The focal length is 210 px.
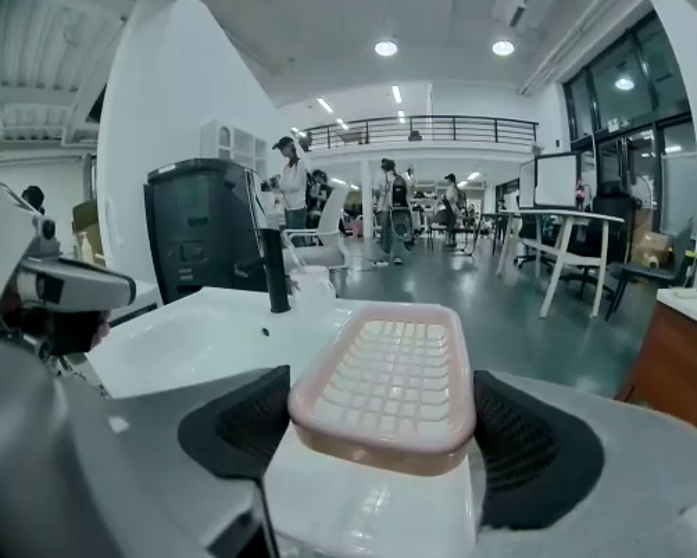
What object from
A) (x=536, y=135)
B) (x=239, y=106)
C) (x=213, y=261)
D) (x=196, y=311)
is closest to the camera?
(x=196, y=311)

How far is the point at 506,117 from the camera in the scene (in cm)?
371.2

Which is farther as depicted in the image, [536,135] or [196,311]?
[536,135]

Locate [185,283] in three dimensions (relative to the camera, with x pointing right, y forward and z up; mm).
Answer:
(-929, 1059, -33)

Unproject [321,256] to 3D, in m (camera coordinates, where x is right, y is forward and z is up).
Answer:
(-0.164, 1.254, 0.137)

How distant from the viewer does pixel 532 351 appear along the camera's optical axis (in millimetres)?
801

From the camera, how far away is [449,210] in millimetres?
3050

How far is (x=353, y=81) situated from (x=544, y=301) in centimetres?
653.7

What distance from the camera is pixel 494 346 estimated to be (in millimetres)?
915

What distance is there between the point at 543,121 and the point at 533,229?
4.445 metres

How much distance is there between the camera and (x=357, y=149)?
5.136 m

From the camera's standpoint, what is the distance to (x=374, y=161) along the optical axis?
523.5 centimetres

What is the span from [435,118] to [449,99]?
2.360 ft

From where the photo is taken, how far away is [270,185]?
2141 mm

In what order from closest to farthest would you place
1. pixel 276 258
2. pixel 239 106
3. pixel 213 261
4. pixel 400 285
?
pixel 276 258 → pixel 213 261 → pixel 400 285 → pixel 239 106

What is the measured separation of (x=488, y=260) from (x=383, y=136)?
4511 millimetres

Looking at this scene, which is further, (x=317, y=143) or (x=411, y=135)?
(x=317, y=143)

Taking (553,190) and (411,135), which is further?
(411,135)

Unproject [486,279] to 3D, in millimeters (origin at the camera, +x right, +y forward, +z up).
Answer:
(1434, 1896, -16)

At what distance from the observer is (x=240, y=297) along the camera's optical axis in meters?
0.538

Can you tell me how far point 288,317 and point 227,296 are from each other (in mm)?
244

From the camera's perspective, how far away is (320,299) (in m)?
0.403

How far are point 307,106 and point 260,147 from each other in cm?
421.4
